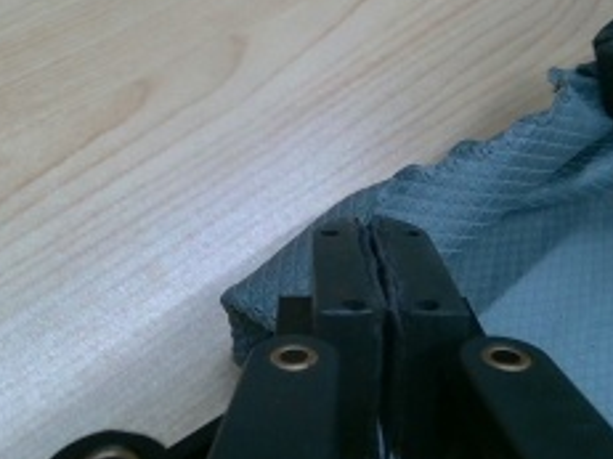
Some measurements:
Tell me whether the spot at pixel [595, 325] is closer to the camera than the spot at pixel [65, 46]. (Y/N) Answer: Y.
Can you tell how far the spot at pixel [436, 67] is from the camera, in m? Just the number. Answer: 0.187
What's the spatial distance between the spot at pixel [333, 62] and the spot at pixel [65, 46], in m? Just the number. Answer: 0.079
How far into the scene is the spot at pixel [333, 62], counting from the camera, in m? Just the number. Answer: 0.181
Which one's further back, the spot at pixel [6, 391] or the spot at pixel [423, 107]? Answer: spot at pixel [423, 107]
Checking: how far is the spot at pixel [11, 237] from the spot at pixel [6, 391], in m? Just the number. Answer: 0.037
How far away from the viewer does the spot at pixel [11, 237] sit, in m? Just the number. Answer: 0.136
